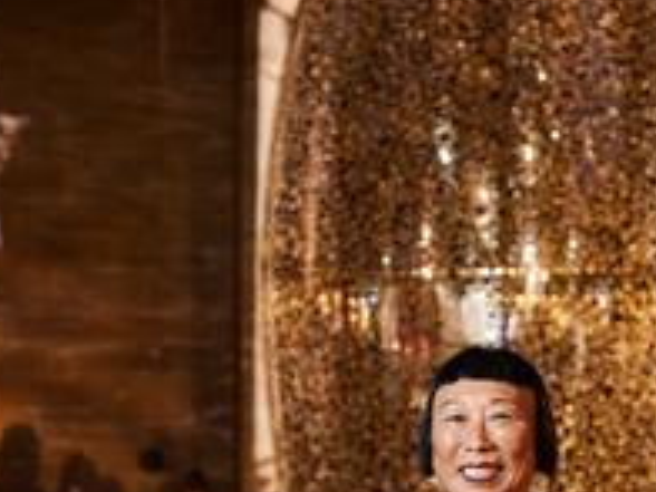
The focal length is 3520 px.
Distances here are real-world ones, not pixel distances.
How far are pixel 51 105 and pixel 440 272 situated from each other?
50.9ft

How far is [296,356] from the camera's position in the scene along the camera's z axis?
1449cm

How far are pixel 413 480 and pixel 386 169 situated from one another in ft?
4.20

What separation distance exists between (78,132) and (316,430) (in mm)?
15244

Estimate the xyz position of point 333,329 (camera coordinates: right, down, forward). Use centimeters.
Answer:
(2, 34, 1436)

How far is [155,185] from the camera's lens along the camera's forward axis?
2933 cm

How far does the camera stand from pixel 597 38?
1438 centimetres

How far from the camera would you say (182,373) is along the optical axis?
2917cm

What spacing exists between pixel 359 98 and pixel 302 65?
1.38ft

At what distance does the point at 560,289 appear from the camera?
14105 millimetres

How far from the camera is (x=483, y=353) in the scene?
6951 mm

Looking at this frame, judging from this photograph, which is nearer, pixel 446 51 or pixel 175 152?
pixel 446 51

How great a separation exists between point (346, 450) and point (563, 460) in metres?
0.88

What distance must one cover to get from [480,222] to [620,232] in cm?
58

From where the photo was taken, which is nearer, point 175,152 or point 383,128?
point 383,128

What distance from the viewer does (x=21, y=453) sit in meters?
29.0

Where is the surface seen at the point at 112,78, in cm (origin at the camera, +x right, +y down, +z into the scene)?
(-179, -139, 2939)

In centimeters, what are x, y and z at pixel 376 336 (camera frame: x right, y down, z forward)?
(20, 37, 1424)

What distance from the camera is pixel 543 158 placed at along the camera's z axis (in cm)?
1422

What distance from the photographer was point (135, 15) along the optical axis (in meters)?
29.4
